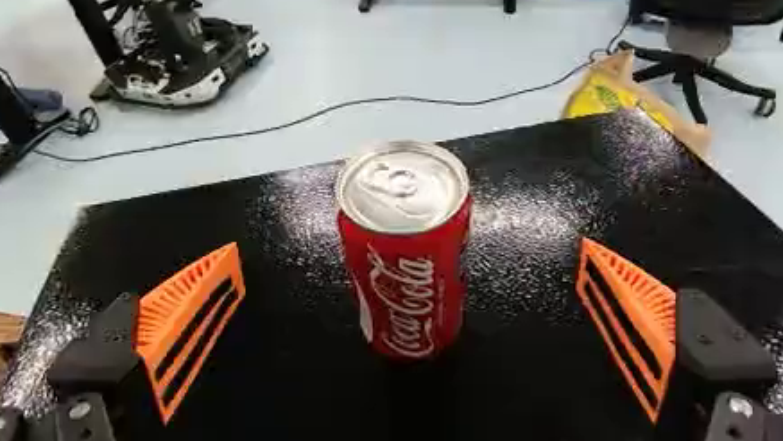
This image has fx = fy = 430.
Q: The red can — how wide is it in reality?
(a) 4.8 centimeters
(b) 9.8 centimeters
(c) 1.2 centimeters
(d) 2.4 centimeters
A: a
